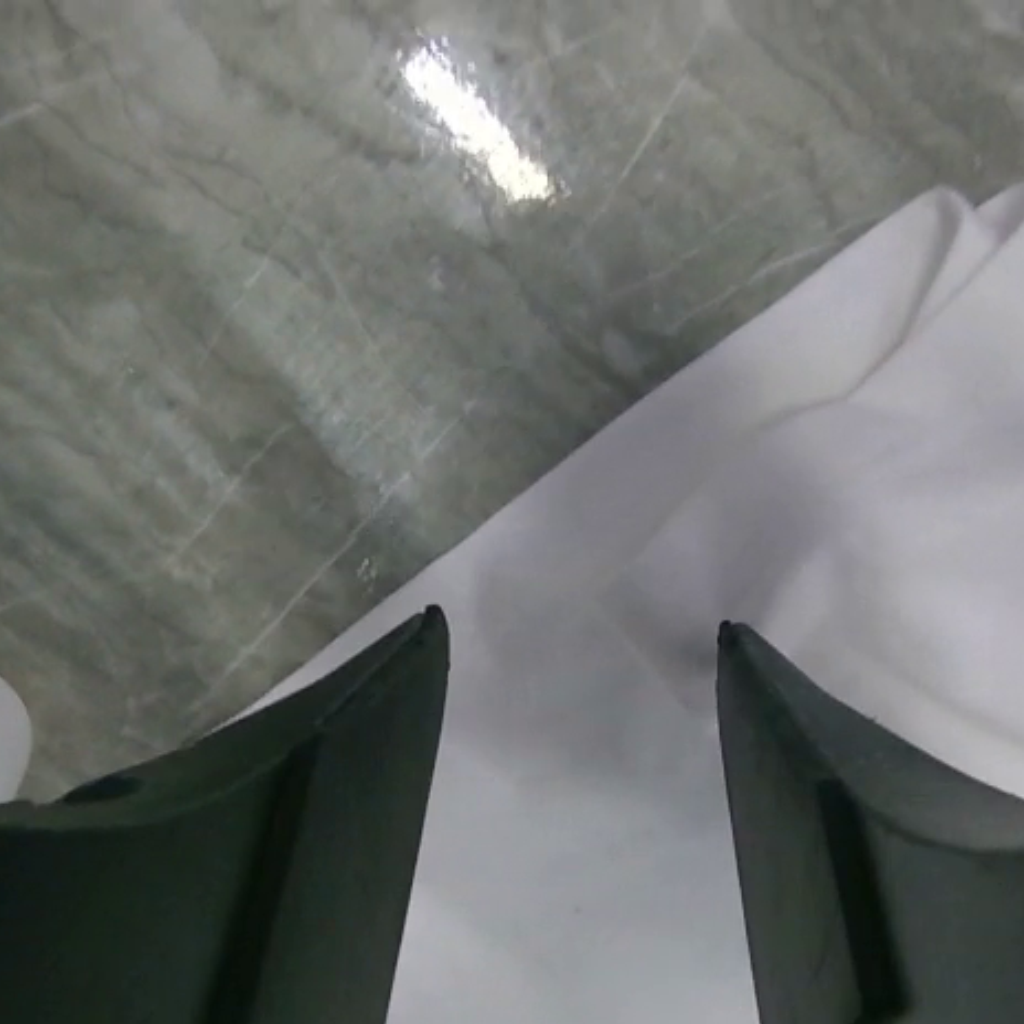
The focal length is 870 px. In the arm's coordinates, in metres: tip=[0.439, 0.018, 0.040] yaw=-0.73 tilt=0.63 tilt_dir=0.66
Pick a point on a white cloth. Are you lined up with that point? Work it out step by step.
White cloth: at (934, 475)
Where the gripper would land, going straight down: (570, 590)
Error right in the image ≈ 0.073 m
Error up in the image ≈ 0.022 m
Image right, in the arm's axes = (cos(yaw), sin(yaw)) = (cos(-0.73), sin(-0.73)) = (0.745, -0.667)
Image up, in the arm's axes = (-sin(yaw), cos(yaw)) = (0.667, 0.745)
Move = error right × image right + error up × image up = 0.073 × (0.745, -0.667) + 0.022 × (0.667, 0.745) = (0.069, -0.032) m
Target = tip + move = (0.439, 0.018) + (0.069, -0.032) = (0.508, -0.014) m
Distance to move = √(0.069² + (-0.032)²) = 0.076 m
Lined up (within 0.02 m)? 0.076 ≥ 0.02, so no
